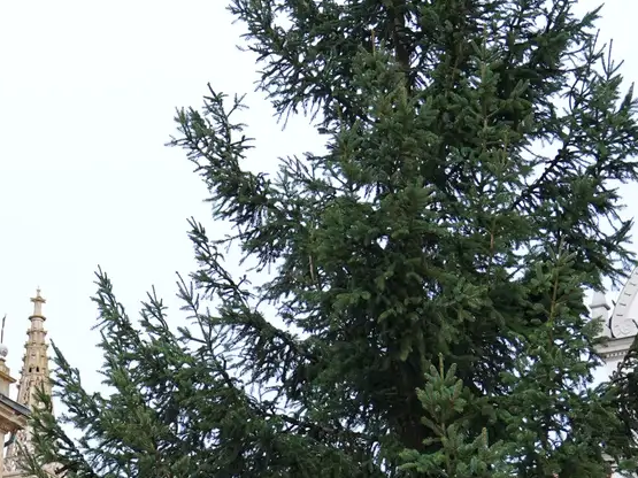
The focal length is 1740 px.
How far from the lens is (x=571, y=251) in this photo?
12943 millimetres

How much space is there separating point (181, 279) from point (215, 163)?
914 mm

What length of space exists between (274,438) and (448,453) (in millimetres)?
2075

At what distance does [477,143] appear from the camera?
12231mm

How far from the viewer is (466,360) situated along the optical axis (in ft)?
39.4

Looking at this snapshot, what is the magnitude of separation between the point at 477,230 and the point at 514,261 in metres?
0.47

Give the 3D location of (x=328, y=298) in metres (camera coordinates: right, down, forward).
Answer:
(0.06, 0.40, 11.93)

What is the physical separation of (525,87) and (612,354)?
2.29m

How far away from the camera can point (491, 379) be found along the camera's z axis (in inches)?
491

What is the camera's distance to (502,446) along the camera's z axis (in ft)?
34.0

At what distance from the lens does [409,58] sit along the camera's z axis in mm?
13605

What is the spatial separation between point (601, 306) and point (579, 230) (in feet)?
4.99

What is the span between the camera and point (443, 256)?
1192 cm

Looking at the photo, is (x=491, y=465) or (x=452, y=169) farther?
(x=452, y=169)

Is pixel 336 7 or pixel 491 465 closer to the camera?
pixel 491 465

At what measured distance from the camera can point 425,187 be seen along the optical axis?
11450 millimetres

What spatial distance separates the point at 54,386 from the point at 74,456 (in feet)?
1.90

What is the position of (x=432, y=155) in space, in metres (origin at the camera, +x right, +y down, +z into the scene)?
(0.79, -0.58, 12.24)

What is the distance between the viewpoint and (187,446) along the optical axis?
490 inches

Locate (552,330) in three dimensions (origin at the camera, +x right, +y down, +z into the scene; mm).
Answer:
(1516, 592, 11606)
